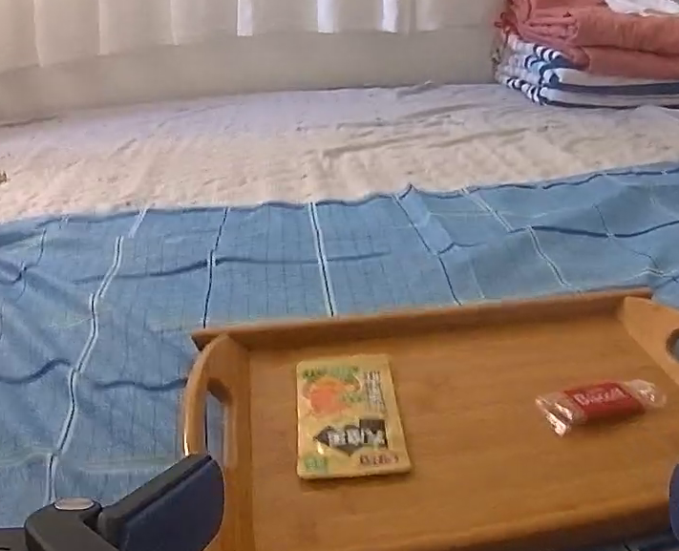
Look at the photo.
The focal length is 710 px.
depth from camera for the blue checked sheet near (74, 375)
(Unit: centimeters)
About 50.6 centimeters from the camera.
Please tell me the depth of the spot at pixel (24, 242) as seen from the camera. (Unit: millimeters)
It's about 797 millimeters away.
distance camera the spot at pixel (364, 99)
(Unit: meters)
Roughly 1.549 meters from the viewpoint.
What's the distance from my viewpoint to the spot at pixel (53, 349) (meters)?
Somewhere near 0.555 meters.
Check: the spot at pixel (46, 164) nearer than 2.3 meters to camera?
yep
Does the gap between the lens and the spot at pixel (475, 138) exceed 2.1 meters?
nope
